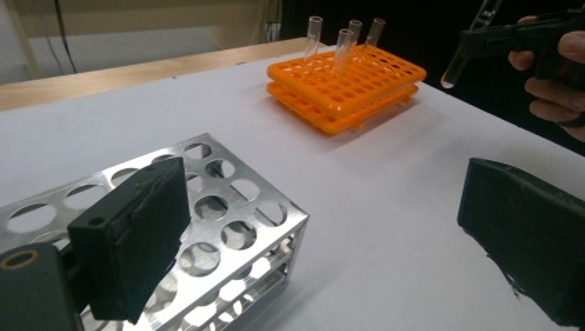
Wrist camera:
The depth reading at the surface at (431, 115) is 0.469 m.
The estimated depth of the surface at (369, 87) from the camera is 0.398 m.
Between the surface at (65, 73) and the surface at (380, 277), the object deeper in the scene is the surface at (65, 73).
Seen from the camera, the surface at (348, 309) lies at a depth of 0.212 m.
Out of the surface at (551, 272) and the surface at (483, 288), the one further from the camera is the surface at (483, 288).
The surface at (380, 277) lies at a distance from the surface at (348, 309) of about 0.040 m.
